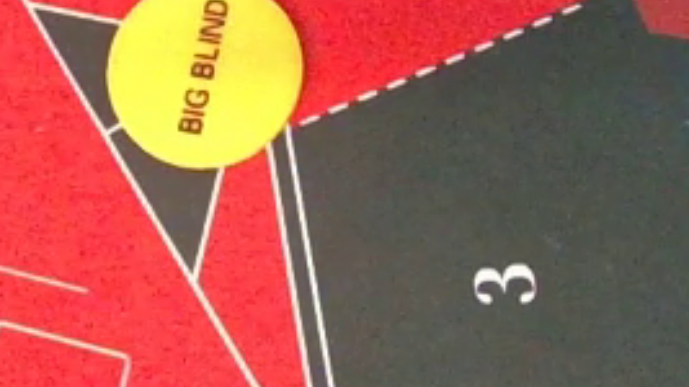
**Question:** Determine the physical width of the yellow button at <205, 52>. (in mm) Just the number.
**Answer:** 49

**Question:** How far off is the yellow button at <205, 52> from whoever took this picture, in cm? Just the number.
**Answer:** 25.0

